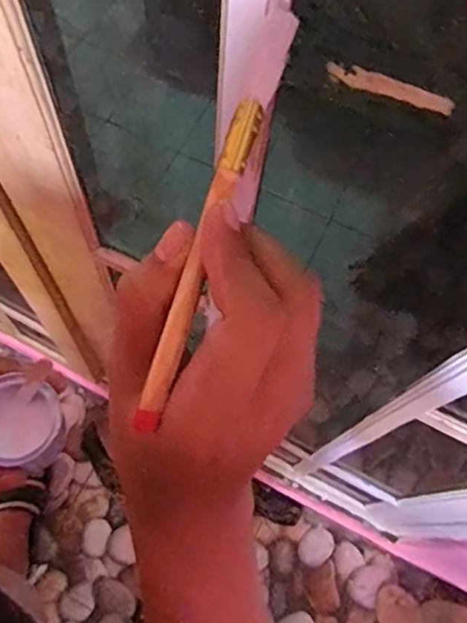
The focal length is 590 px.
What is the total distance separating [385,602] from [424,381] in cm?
101.0

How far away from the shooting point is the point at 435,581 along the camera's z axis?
1336 millimetres

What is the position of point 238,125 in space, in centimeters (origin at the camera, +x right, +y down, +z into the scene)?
(0.2, -7.0, 21.4)

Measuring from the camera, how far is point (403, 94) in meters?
0.252

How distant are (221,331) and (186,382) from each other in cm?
2.2

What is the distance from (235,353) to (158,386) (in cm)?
3.1

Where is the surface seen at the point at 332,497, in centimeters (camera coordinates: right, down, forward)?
(20.1, 37.7, 126.6)

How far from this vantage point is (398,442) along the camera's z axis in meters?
1.425

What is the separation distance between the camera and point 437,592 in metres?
1.333

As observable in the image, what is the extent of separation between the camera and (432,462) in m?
1.376

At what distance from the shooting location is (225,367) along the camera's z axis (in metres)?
0.201

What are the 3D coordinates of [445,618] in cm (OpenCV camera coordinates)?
(44.2, 63.8, 132.6)

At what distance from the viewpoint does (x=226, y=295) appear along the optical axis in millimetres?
197

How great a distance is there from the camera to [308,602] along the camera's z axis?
1329 mm

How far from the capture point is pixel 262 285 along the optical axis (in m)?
0.195

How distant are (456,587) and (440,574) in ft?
0.155

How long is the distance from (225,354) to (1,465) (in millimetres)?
234

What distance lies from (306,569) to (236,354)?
4.213 feet
